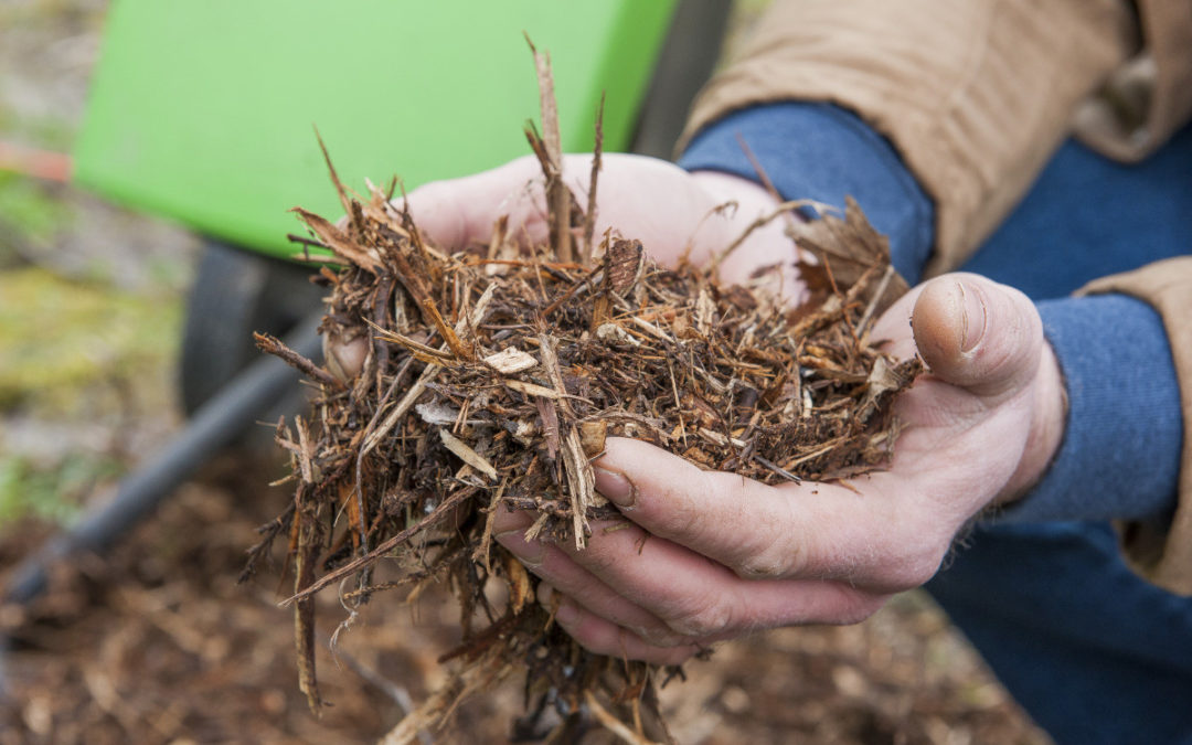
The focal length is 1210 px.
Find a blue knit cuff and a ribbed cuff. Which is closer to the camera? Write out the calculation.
Blue knit cuff: pixel (823, 168), depth ≈ 46.1 cm
Ribbed cuff: pixel (1110, 414), depth ≈ 39.1 cm
Compare the depths: 39.1 < 46.1
Closer: ribbed cuff
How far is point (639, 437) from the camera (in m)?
0.33
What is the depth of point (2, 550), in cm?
61.2
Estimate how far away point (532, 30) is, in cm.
52.4
